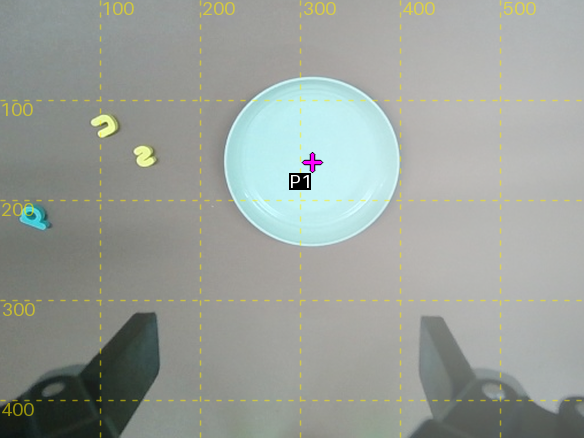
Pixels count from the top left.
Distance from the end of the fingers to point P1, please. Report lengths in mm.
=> ~366 mm
